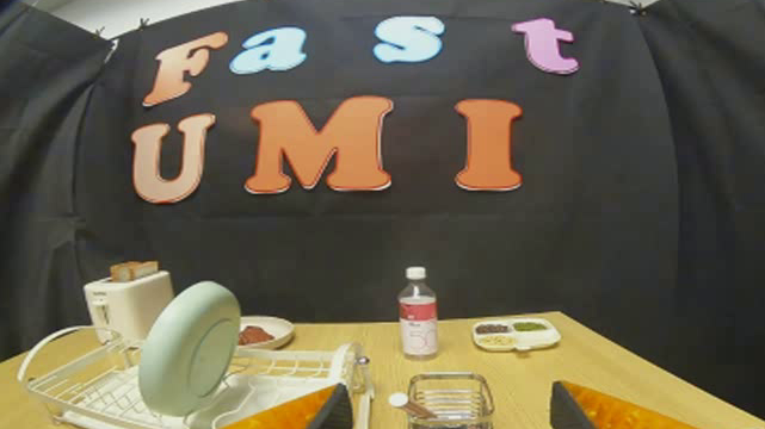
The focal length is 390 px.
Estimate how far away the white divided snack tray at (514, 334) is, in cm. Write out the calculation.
True span ≈ 16.2 cm
Edges: (473, 334), (559, 334)
Apparent span = 559 - 473 = 86 px
Distance from the camera = focal length × true span / apparent span = 390 × 16.2 / 86 = 73.5 cm
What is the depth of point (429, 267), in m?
0.886
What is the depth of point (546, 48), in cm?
87.0
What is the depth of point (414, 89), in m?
0.851
